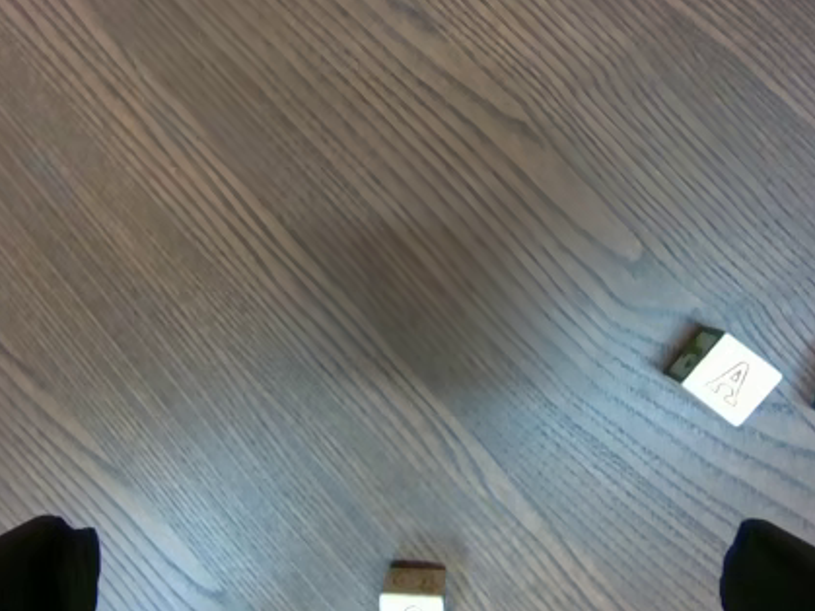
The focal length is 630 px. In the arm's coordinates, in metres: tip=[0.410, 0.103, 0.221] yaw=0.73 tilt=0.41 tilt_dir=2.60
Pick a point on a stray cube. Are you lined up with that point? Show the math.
Stray cube: pixel (411, 600)
Where the gripper would land: (440, 371)
Error right in the picture ≈ -0.012 m
Error up in the picture ≈ -0.108 m
Picture right, in the arm's axes = (cos(yaw), sin(yaw)) = (cos(0.73), sin(0.73)) = (0.745, 0.667)
Picture up, in the arm's axes = (-sin(yaw), cos(yaw)) = (-0.667, 0.745)
Move = error right * picture right + error up * picture up = -0.012 * (0.745, 0.667) + (-0.108) * (-0.667, 0.745) = (0.063, -0.088) m
New position = tip + move = (0.410, 0.103) + (0.063, -0.088) = (0.473, 0.015) m
Length of the move = sqrt(0.063^2 + (-0.088)^2) = 0.108 m
Lined up (within 0.02 m)? 0.108 >= 0.02, so no
